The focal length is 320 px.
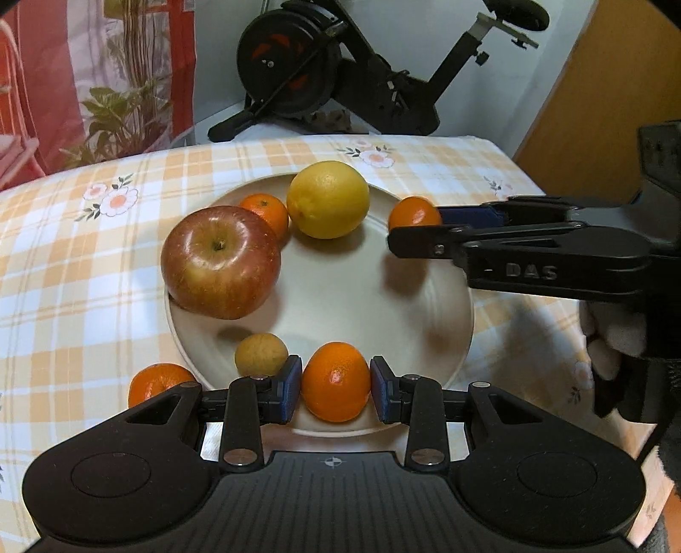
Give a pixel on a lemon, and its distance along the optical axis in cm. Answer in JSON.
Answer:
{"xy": [328, 198], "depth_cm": 19.7}

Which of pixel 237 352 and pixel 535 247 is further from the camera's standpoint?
pixel 237 352

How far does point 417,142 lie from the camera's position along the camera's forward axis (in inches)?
14.96

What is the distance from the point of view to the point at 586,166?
0.524 meters

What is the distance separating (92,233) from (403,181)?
0.980 feet

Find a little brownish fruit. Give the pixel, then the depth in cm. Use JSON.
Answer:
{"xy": [261, 354], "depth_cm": 15.1}

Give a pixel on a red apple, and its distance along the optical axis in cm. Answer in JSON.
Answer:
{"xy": [221, 262], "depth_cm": 14.6}

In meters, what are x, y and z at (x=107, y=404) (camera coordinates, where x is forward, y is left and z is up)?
(0.142, 0.133, -0.068)

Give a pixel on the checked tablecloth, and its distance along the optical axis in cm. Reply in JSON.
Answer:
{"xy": [85, 277], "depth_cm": 18.3}

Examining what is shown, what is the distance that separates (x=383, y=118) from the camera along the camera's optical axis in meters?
1.015

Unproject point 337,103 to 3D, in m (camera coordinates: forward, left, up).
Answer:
(1.174, -0.014, 0.775)

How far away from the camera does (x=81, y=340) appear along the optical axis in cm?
15.8

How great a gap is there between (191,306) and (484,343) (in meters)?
0.198

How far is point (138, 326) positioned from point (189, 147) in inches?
8.49

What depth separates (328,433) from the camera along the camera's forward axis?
0.136 m

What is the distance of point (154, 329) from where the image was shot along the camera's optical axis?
0.578 ft

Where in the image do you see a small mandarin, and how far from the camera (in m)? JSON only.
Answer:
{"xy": [336, 377], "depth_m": 0.138}

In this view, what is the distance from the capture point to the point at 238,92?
124.7 centimetres

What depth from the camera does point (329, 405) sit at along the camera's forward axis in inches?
5.39

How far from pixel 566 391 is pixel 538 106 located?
1.152 metres

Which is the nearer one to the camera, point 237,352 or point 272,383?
point 272,383

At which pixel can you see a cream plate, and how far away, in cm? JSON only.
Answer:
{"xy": [447, 323], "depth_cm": 20.2}

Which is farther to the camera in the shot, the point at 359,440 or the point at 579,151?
the point at 579,151
